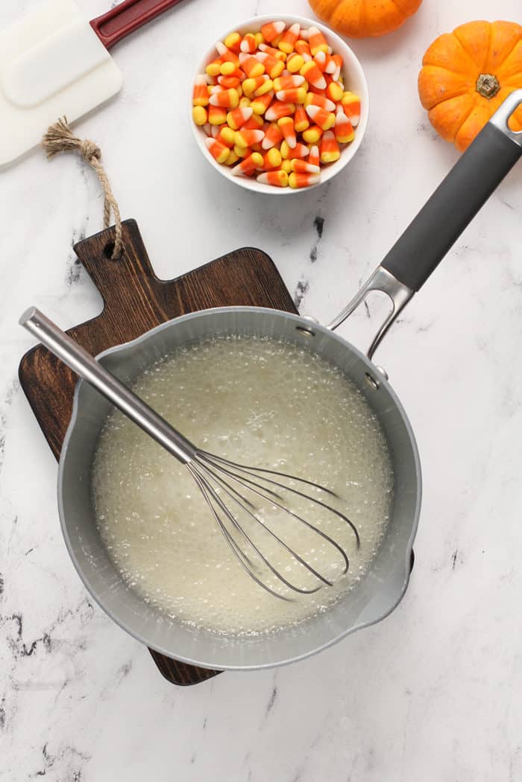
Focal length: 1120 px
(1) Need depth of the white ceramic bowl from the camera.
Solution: 72.0 cm
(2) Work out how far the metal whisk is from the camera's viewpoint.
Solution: 64.3 cm
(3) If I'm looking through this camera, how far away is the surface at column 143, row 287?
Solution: 70.3 cm
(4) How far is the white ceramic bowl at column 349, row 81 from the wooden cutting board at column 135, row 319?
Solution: 20.6 cm
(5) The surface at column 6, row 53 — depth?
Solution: 72.4 cm
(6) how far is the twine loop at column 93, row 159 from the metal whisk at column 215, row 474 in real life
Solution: 22.7 cm
